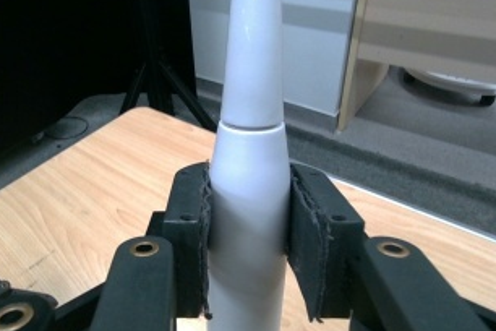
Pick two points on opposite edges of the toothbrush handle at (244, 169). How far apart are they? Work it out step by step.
True size ≈ 2.0 cm
Endpoints: (209, 169), (289, 171)
Size in pixels = √((289 − 209)² + (171 − 169)²) = 80 px
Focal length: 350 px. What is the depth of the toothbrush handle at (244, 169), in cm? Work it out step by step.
Depth = focal length × true size / size in pixels = 350 × 2.0 / 80 = 8.8 cm
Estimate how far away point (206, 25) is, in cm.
158.5
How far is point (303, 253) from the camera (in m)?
0.085
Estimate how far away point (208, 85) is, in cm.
175.6
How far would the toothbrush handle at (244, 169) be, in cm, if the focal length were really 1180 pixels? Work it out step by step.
Depth = focal length × true size / size in pixels = 1180 × 2.0 / 80 = 29.5 cm
